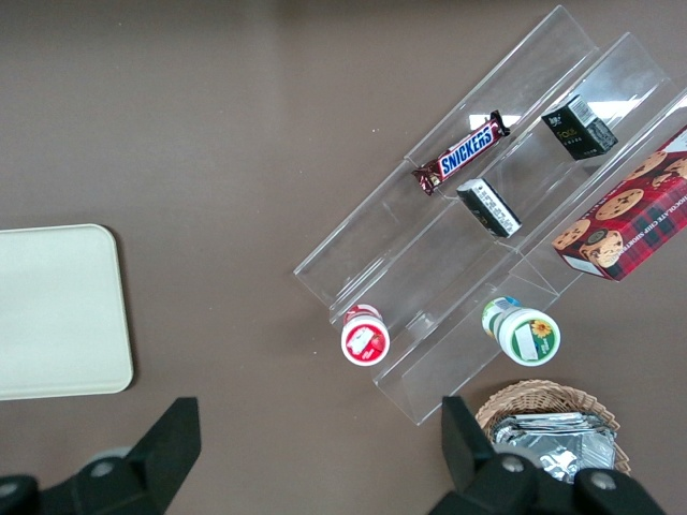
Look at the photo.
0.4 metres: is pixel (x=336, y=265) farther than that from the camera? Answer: Yes
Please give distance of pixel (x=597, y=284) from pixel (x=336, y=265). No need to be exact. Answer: Approx. 0.38 metres
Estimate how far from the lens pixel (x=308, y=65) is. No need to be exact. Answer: Approx. 0.59 metres
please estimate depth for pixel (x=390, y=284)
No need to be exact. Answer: Approx. 0.62 metres
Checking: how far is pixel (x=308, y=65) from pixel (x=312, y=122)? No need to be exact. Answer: Approx. 0.08 metres
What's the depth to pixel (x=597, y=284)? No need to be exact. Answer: Approx. 0.62 metres
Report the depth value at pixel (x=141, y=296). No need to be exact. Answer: Approx. 0.63 metres
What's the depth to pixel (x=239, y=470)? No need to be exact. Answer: Approx. 0.65 metres
